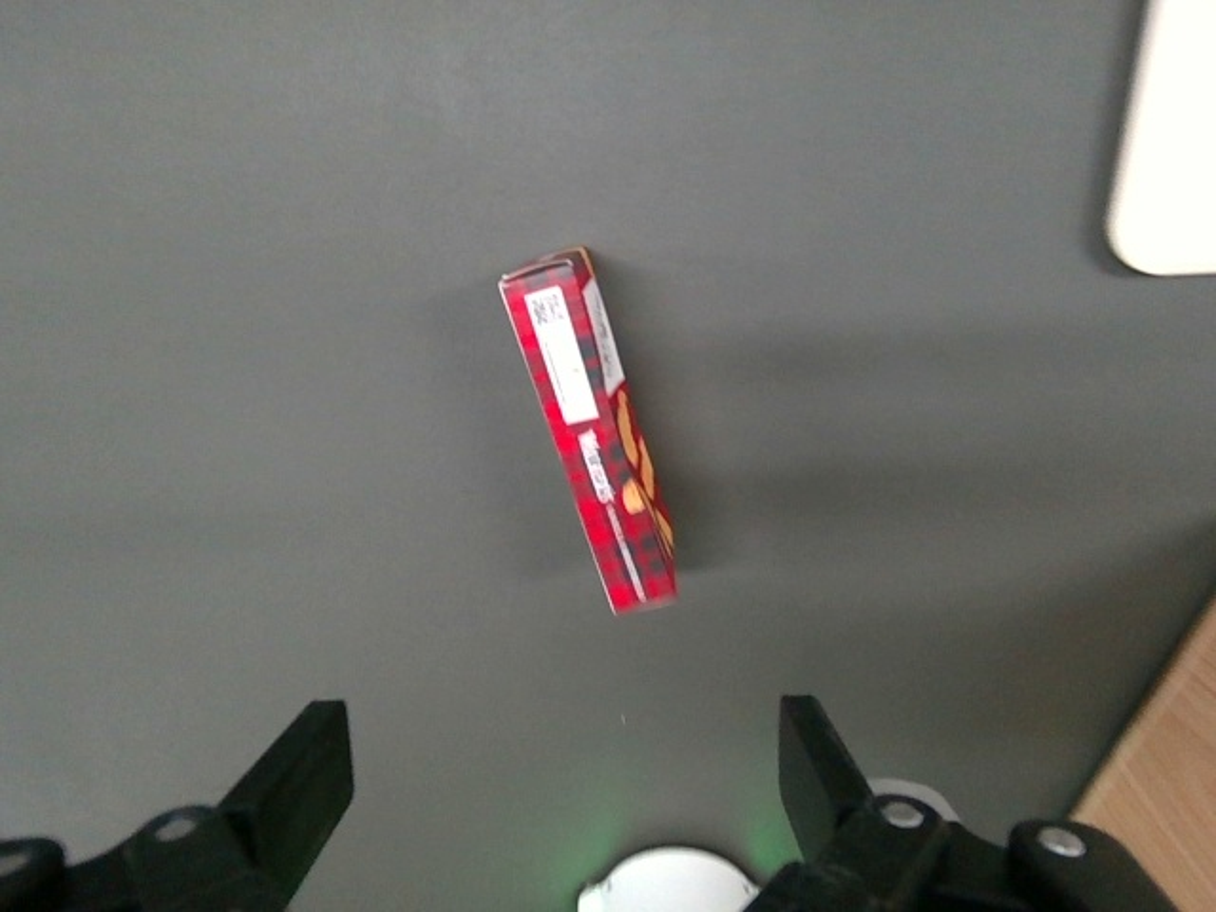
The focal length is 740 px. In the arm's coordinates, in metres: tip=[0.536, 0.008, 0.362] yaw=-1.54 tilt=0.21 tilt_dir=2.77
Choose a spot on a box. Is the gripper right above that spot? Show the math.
Box: pixel (551, 295)
Spot straight below the gripper: (635, 355)
Gap right in the image ≈ -0.040 m
Gap up in the image ≈ 0.053 m
Image right, in the arm's axes = (cos(yaw), sin(yaw)) = (cos(-1.54), sin(-1.54)) = (0.031, -1.000)
Image up, in the arm's axes = (-sin(yaw), cos(yaw)) = (1.000, 0.031)
Move = gap right * image right + gap up * image up = -0.040 * (0.031, -1.000) + 0.053 * (1.000, 0.031) = (0.052, 0.042) m
Goal = tip + move = (0.536, 0.008) + (0.052, 0.042) = (0.588, 0.050) m
Distance to move = sqrt(0.052^2 + 0.042^2) = 0.067 m
Lined up (within 0.02 m)? 0.067 >= 0.02, so no
